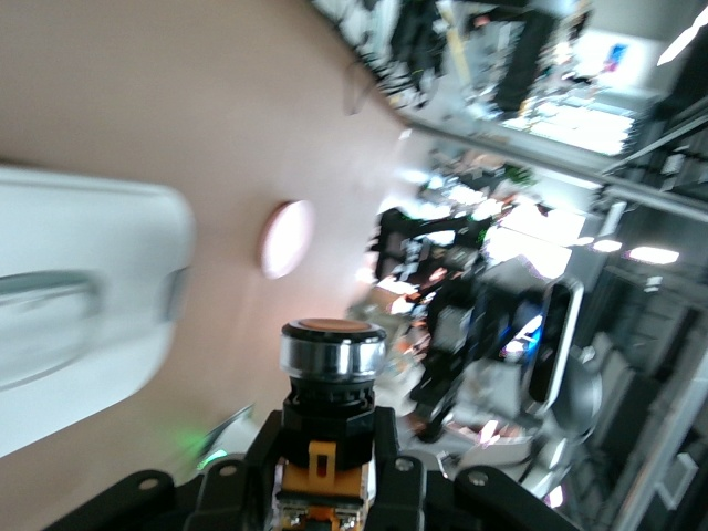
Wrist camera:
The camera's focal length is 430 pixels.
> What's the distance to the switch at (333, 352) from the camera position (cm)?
Measured from the camera, the switch at (333, 352) is 13.6 cm away.
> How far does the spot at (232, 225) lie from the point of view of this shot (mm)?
The spot at (232, 225) appears at a camera distance of 800 mm.
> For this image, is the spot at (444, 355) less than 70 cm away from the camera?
yes
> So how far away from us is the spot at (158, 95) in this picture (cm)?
From the viewpoint of this photo, the spot at (158, 95) is 54.5 cm away.
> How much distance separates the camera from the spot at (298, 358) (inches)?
The distance between the lens and the spot at (298, 358) is 5.4 in.
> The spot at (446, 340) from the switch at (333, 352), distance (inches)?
Taking depth into account, the spot at (446, 340) and the switch at (333, 352) are 11.2 in apart.
